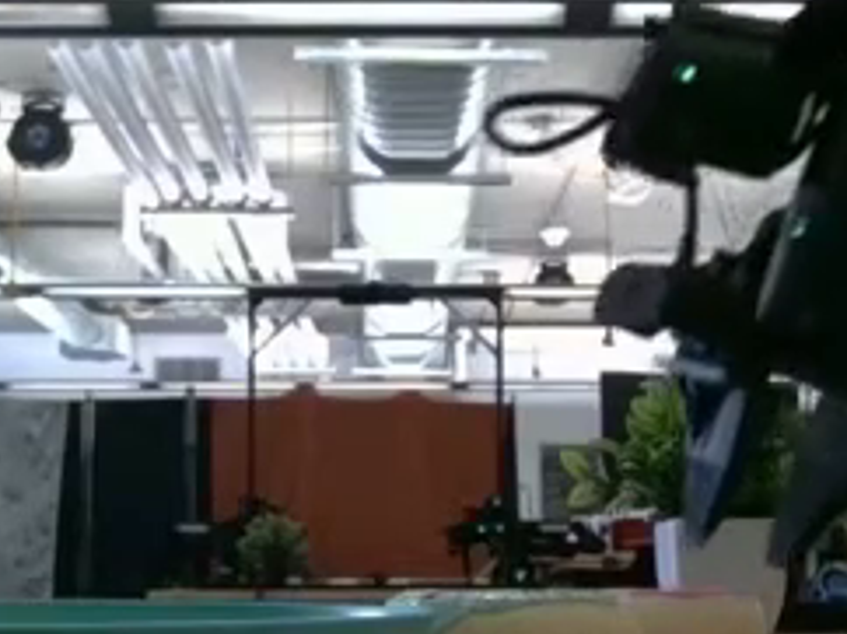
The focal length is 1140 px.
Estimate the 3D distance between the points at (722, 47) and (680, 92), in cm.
2.8
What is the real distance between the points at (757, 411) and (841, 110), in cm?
13.1
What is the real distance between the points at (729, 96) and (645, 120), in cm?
3.7
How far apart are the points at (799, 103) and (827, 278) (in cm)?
8.1
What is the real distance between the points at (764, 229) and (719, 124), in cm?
5.0
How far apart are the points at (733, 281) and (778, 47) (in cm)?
10.3
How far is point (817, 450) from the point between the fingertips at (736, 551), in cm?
6.0
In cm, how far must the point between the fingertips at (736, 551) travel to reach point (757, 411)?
7.4
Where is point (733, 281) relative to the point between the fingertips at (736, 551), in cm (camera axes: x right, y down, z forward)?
0.0, -11.8, 0.4
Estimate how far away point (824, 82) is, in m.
0.484
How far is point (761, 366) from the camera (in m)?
0.457
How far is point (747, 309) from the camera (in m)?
0.440
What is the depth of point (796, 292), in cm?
46.8
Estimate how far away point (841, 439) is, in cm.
49.7
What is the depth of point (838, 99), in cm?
47.3
